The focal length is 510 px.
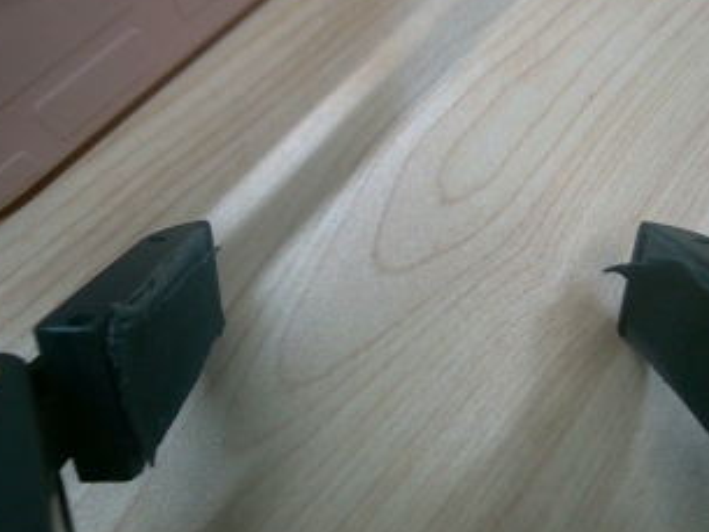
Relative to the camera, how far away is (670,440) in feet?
0.29

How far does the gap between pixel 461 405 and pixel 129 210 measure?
82 millimetres

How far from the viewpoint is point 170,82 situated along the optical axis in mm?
127

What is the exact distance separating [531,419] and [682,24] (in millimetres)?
113

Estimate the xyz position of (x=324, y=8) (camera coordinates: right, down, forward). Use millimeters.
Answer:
(-8, -69, 134)

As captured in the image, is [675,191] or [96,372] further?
[675,191]

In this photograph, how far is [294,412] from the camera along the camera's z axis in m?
0.10

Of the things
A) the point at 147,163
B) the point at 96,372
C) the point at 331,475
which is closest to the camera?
the point at 96,372

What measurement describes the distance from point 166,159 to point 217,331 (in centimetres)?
4.5

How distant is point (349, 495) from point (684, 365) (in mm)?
59

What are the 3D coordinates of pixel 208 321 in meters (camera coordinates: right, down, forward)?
(-0.026, 0.010, 0.092)

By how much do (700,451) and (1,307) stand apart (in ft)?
0.46

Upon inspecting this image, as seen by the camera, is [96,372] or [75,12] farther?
[75,12]

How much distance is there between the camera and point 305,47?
130mm

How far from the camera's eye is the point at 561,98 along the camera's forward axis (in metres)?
0.12

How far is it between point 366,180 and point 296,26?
5.0 cm

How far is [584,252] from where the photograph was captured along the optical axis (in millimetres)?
105

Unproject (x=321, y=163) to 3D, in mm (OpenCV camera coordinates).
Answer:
(-7, -23, 116)

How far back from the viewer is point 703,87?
0.393 ft

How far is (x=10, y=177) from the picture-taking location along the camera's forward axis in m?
0.11

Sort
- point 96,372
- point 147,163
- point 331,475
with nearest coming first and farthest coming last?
point 96,372, point 331,475, point 147,163

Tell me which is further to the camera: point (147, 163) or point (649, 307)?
point (147, 163)

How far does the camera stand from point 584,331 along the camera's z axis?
98mm
